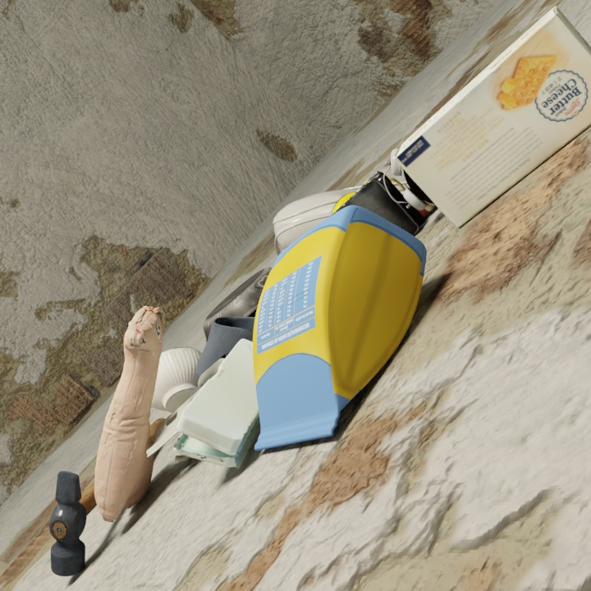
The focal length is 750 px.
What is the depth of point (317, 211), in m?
1.10
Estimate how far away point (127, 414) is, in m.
0.91
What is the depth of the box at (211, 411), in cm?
80.8
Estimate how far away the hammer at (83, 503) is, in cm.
104.3
